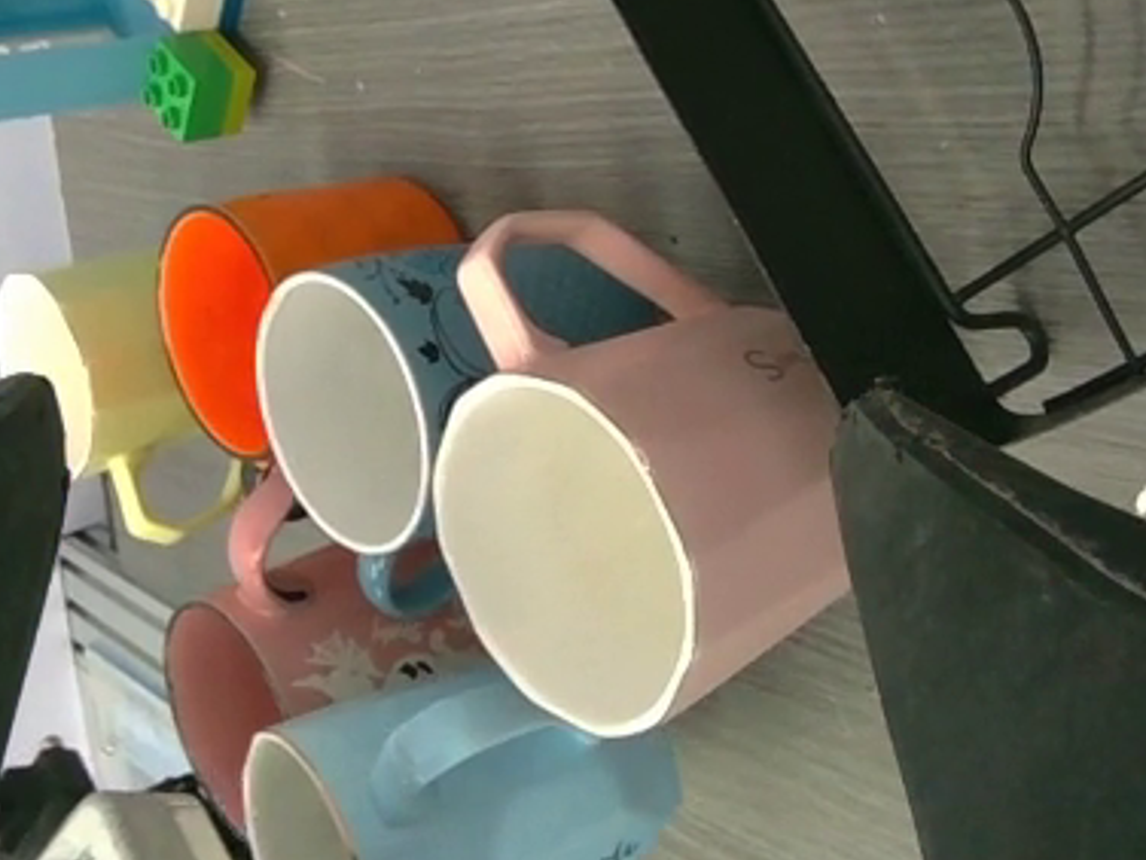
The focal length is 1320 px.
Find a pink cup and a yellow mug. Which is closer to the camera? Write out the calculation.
Pink cup: pixel (565, 501), depth ≈ 30.7 cm
Yellow mug: pixel (80, 336), depth ≈ 48.0 cm
Comparison: 30.7 < 48.0
Closer to the camera: pink cup
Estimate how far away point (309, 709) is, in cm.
40.6
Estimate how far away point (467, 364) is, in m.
0.348
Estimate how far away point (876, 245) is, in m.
0.302
